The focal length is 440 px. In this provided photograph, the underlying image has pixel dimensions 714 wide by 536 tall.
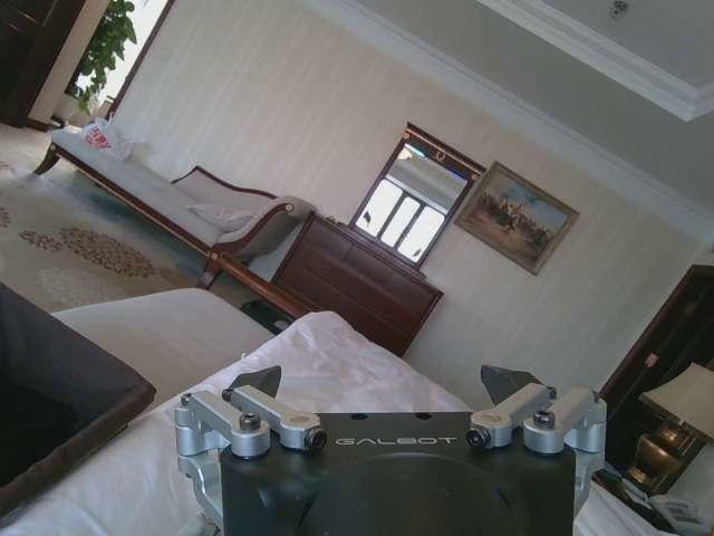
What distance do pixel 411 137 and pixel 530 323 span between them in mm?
1833

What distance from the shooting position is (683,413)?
2229mm

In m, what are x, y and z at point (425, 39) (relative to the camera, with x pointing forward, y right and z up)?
(3.472, 0.531, 1.863)

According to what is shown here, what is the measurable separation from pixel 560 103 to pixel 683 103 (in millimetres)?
820

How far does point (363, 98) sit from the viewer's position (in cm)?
369.4

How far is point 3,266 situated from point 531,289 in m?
3.475

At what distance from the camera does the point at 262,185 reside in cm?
383.1

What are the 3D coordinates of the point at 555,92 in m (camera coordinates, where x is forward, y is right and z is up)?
(3.092, 1.390, 1.289)

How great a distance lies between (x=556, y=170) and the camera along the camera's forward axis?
3.562 meters

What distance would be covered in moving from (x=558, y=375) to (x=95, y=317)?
3510 mm

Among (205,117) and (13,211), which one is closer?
(13,211)

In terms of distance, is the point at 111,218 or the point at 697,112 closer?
the point at 697,112

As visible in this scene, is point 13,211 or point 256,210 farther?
point 256,210

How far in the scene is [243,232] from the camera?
10.259ft

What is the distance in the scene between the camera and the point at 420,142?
3.622m

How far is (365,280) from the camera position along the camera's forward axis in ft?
10.889

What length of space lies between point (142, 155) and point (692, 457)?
4587 millimetres

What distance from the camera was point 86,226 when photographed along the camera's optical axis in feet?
9.620

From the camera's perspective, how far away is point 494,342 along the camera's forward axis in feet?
12.151

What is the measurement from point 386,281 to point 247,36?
2453 millimetres

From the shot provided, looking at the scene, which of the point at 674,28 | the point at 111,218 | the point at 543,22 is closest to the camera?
the point at 674,28

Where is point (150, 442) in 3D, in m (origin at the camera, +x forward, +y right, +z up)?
(0.591, -0.283, -0.228)

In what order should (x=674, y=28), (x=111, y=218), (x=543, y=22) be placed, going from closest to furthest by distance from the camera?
(x=674, y=28), (x=543, y=22), (x=111, y=218)
